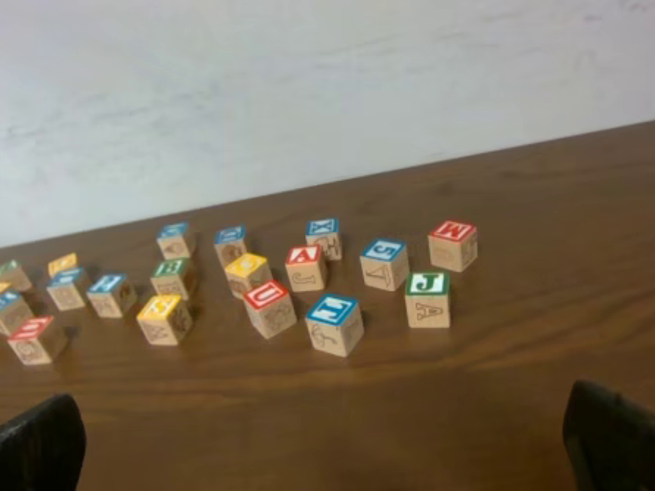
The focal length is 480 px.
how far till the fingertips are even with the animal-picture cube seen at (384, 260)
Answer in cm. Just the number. 28.2
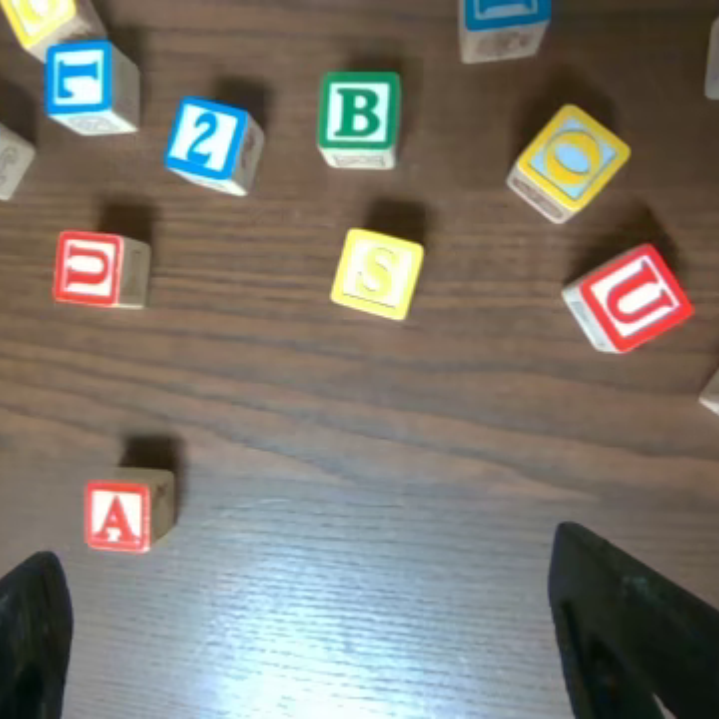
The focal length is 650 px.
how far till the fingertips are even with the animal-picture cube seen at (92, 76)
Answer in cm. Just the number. 22.4
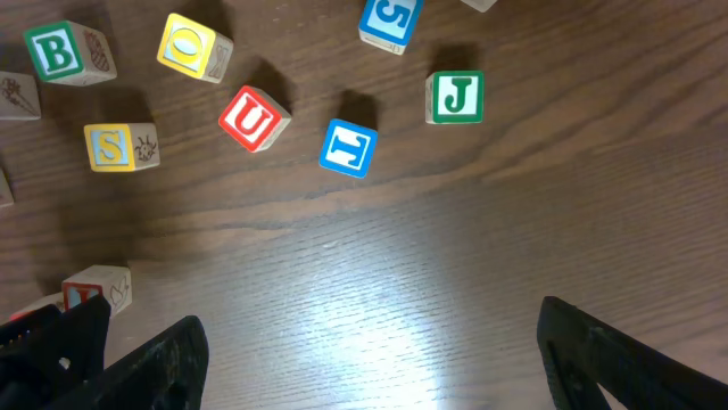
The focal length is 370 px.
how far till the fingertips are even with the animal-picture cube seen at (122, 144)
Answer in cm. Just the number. 15.4
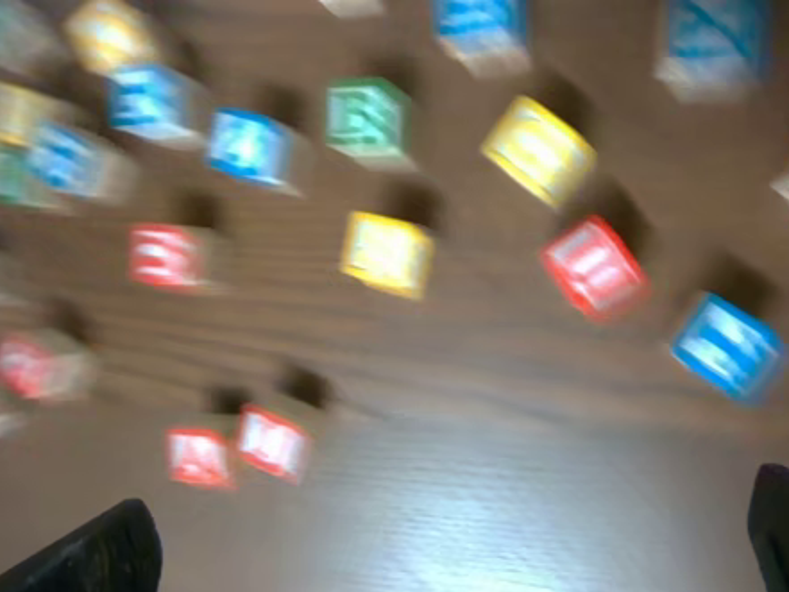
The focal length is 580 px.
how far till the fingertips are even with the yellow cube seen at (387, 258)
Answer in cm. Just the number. 18.3
